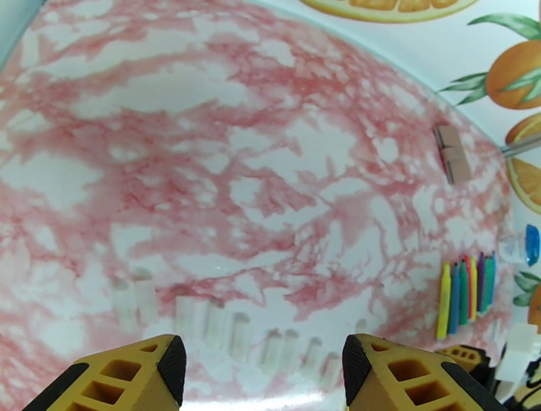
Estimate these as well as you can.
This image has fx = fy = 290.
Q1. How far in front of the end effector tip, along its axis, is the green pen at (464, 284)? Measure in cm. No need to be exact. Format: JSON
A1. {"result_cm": 22}

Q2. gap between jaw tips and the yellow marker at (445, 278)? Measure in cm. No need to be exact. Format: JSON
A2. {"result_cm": 38}

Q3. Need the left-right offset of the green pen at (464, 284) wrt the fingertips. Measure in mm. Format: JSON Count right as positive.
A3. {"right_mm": 336}

